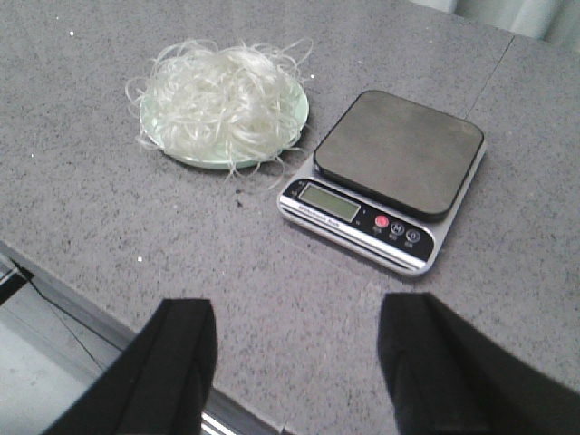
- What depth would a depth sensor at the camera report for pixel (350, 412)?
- 31.2 cm
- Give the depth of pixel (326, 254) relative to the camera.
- 39.5 cm
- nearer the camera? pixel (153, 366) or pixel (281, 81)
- Pixel (153, 366)
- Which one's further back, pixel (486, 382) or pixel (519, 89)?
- Pixel (519, 89)
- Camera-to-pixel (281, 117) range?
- 45.0 cm
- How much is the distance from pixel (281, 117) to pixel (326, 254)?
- 14.9 cm
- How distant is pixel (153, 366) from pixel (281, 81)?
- 40.9 cm
